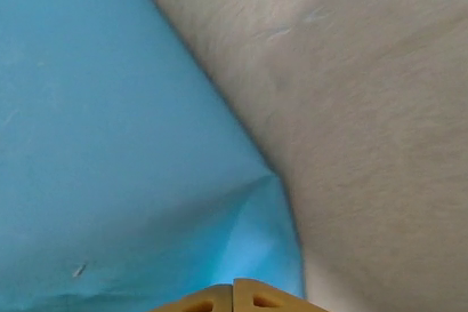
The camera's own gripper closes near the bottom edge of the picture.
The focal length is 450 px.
Q: lateral offset of the light-blue paper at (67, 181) from the end effector's fingertips. Tell me briefly.
Answer:
Looks like 1.1 inches left.
The light-blue paper is how far from the camera? Tell me briefly.
Answer:
It's roughly 3.0 inches from the lens.
